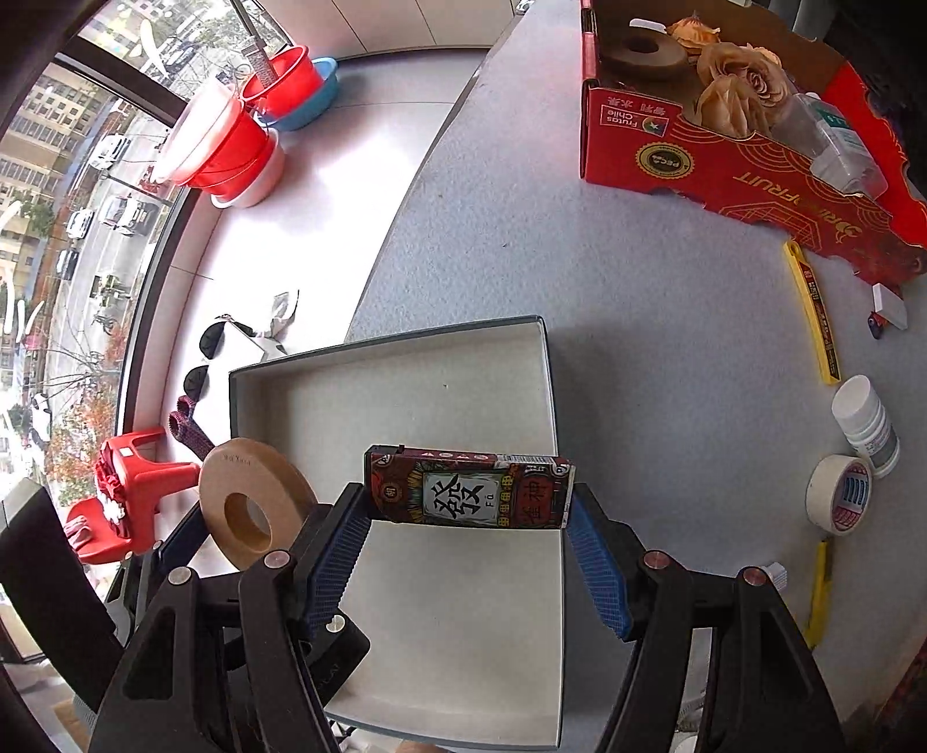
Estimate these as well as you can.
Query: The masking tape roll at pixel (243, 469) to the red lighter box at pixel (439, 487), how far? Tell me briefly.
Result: 0.106m
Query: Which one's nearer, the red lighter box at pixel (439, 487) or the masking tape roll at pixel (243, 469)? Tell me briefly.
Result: It's the red lighter box.
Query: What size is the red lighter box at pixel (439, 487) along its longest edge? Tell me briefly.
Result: I'd guess 0.064m.
